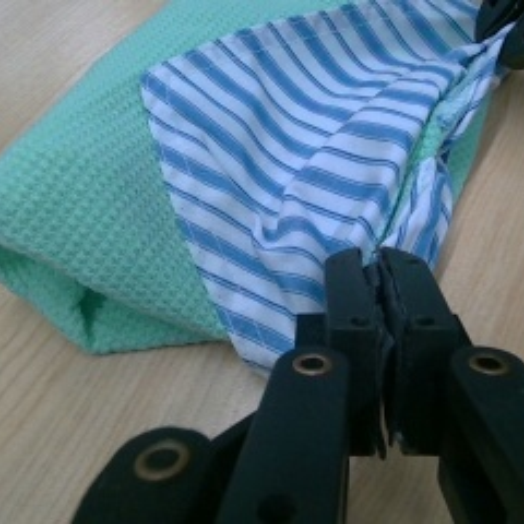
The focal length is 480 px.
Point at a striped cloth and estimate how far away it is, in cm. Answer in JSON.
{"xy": [313, 112], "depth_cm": 15.1}
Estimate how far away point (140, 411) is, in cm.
12.0
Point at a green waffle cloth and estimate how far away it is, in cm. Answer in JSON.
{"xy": [64, 212], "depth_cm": 10.9}
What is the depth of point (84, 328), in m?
0.125
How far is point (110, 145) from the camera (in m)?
0.116
